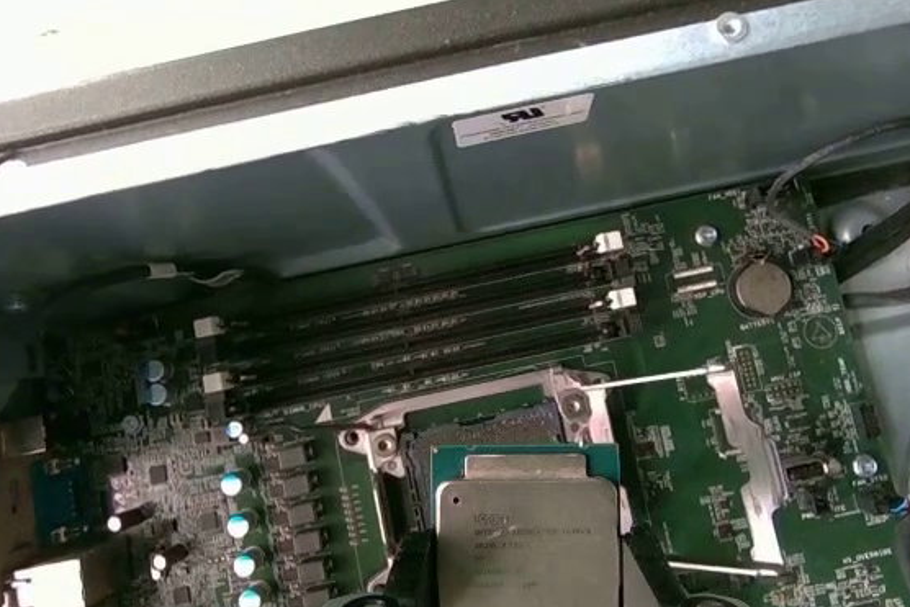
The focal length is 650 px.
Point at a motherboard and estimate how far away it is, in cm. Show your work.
Pixel: (252, 431)
Endpoints: (47, 401), (875, 417)
Apparent size = sqrt((875 - 47)^2 + (417 - 401)^2) = 828 px
Actual size: about 30.4 cm
Distance = focal length * actual size / apparent size = 650 * 30.4 / 828 = 23.9 cm
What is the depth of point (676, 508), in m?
0.234
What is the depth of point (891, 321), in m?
0.253
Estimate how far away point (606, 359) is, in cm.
24.2
